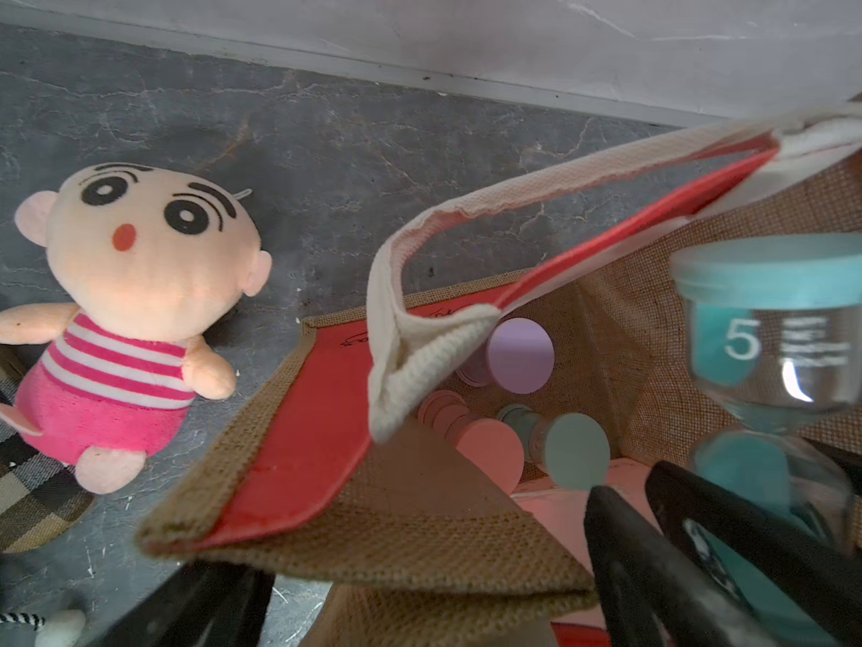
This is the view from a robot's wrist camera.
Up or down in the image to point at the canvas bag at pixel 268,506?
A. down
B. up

B.

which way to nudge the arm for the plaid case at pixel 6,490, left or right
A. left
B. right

A.

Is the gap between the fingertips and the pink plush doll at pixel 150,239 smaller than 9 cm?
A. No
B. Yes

A.

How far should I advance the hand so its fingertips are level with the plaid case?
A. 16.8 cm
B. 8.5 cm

B.

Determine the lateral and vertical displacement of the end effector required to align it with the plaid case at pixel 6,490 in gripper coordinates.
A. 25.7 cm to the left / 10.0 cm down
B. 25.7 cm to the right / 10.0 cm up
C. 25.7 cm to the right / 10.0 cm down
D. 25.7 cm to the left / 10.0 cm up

A.

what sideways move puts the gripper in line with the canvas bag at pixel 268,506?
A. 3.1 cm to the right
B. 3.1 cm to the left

B.

